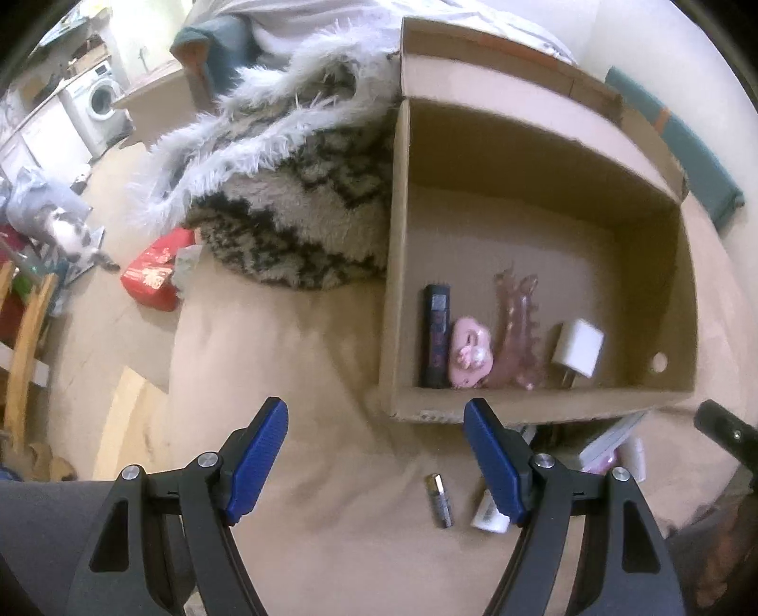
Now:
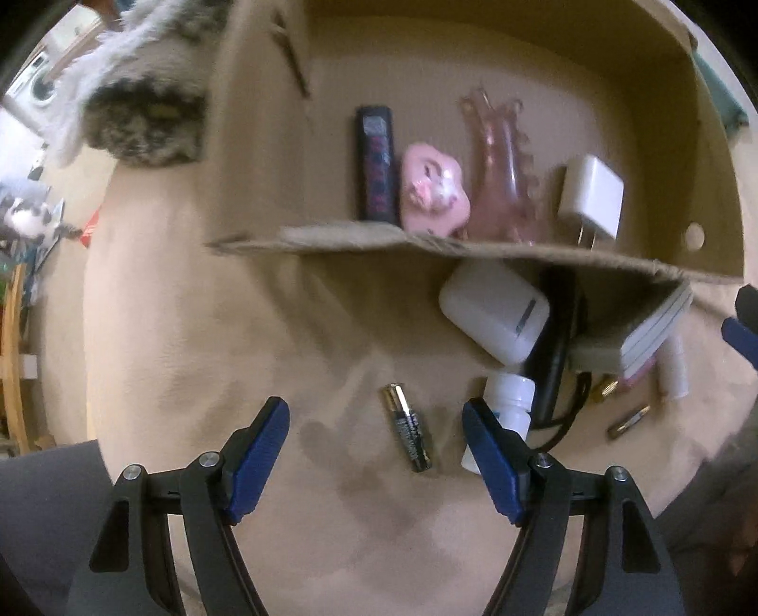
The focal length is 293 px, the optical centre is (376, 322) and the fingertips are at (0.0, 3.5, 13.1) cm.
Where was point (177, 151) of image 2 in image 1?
[281, 277]
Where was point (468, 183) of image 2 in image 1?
[493, 344]
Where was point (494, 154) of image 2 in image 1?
[513, 322]
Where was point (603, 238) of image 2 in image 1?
[582, 377]
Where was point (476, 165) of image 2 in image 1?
[500, 329]
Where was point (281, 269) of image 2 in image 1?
[370, 397]
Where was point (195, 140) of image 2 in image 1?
[298, 274]
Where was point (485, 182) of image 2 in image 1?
[504, 343]
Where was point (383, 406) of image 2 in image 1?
[426, 487]
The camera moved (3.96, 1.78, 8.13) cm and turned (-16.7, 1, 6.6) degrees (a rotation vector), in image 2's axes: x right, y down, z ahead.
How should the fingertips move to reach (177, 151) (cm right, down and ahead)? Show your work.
Match in image 1: (281, 277)
Lens distortion: too large to triangulate
Depth by eye ≈ 13.6 cm
Right of the camera ≈ -13.3 cm
Down from the camera ≈ -11.4 cm
Offset = (right, down, depth) - fingertips = (-13.3, -11.4, 13.6) - (0.0, 3.5, 13.1) = (-13.3, -14.9, 0.5) cm
If I closed now, would that point be between the fingertips? no
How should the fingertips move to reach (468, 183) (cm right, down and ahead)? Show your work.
Match in image 1: (493, 344)
Lens distortion: too large to triangulate
Depth by eye ≈ 13.9 cm
Right of the camera ≈ 5.0 cm
Down from the camera ≈ -7.5 cm
Offset = (right, down, depth) - fingertips = (5.0, -7.5, 13.9) - (0.0, 3.5, 13.1) = (5.0, -11.0, 0.8) cm
If I closed now, would that point be between the fingertips? no
